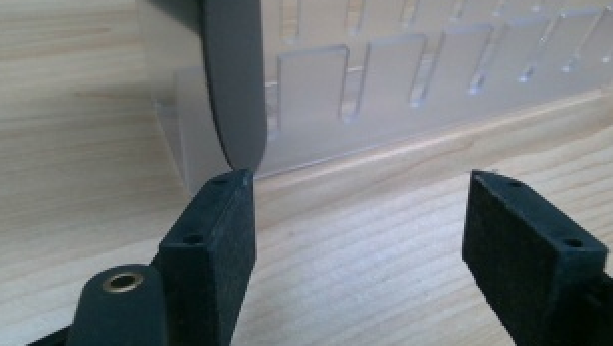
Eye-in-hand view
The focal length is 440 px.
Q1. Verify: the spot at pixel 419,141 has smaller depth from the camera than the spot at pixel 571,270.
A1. no

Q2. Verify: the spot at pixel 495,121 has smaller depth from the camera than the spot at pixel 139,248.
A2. no

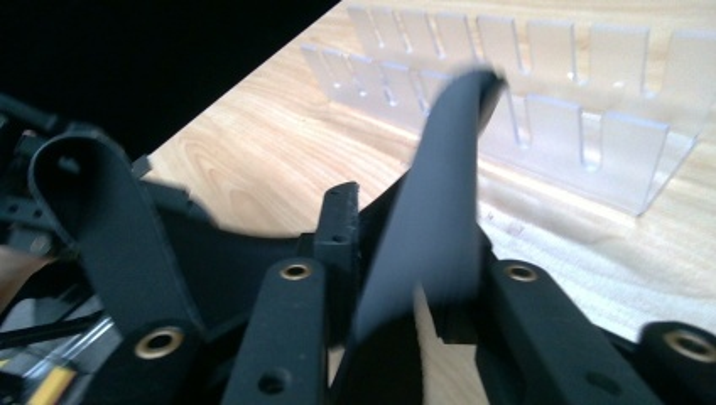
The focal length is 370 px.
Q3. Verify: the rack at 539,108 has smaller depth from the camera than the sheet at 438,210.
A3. no

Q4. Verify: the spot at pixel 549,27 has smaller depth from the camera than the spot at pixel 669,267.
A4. no

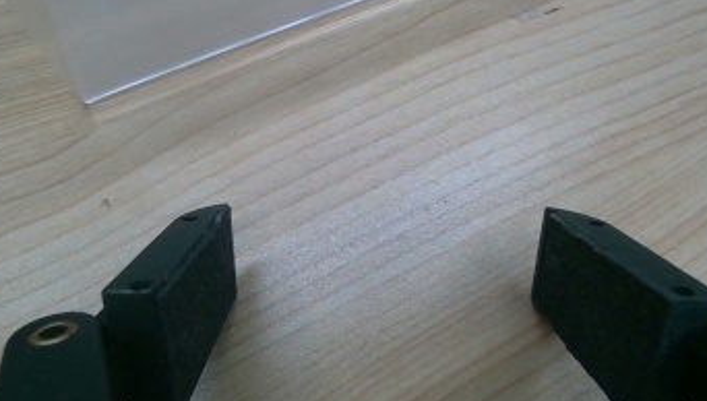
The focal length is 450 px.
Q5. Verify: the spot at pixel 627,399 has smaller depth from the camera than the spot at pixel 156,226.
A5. yes

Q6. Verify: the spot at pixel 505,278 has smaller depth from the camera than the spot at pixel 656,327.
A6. no

